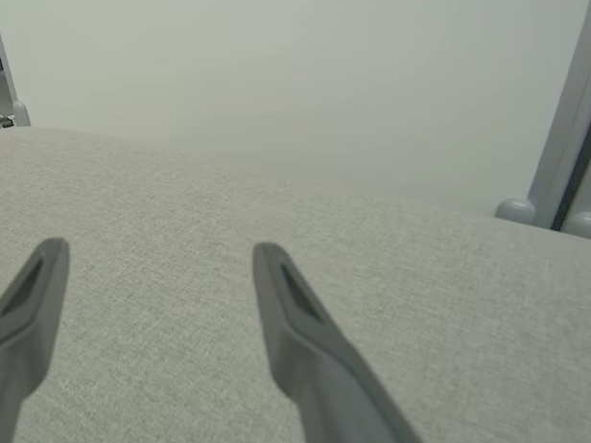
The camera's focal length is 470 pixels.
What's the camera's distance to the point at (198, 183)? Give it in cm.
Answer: 38.9cm
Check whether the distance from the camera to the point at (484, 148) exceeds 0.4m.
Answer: Yes
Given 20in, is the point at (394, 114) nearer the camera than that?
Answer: No
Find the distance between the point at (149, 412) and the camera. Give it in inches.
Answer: 7.6in
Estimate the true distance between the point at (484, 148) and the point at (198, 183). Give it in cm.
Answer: 38.3cm
